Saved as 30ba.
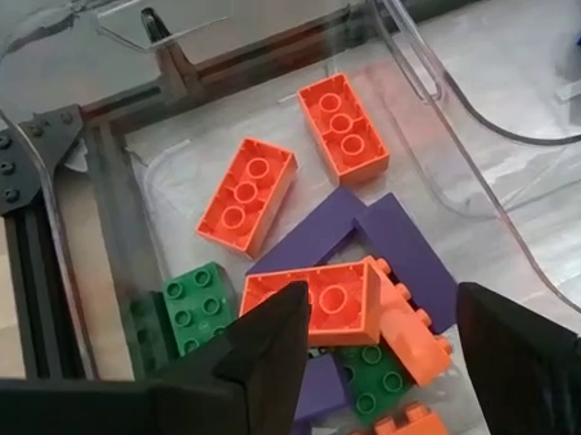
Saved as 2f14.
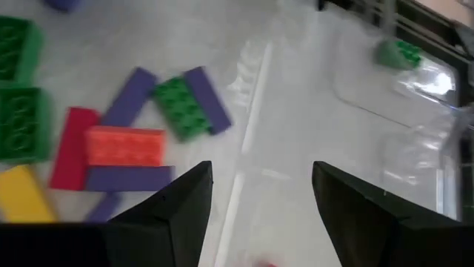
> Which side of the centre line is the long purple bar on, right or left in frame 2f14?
left
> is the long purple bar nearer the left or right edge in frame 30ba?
right
